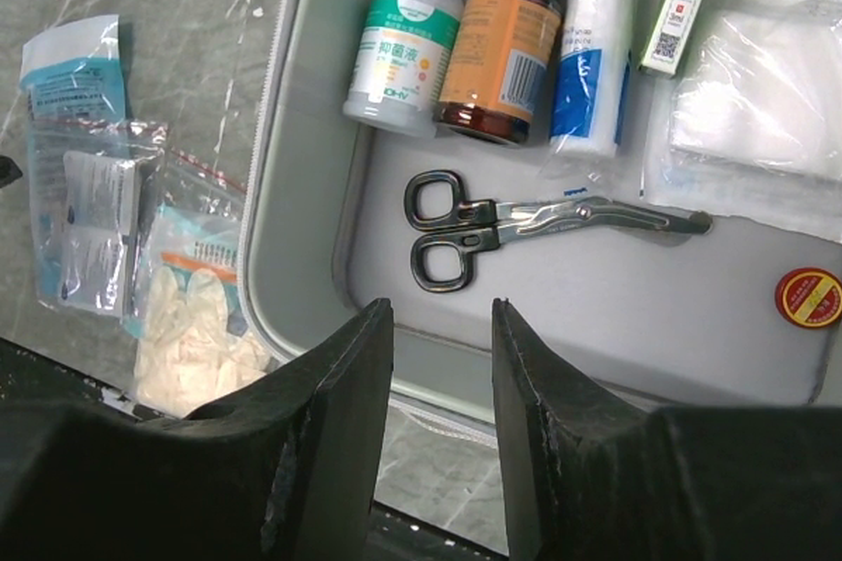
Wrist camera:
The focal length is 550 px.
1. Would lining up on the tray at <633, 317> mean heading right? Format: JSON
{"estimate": true}
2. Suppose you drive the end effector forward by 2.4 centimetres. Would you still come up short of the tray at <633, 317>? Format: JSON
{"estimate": true}
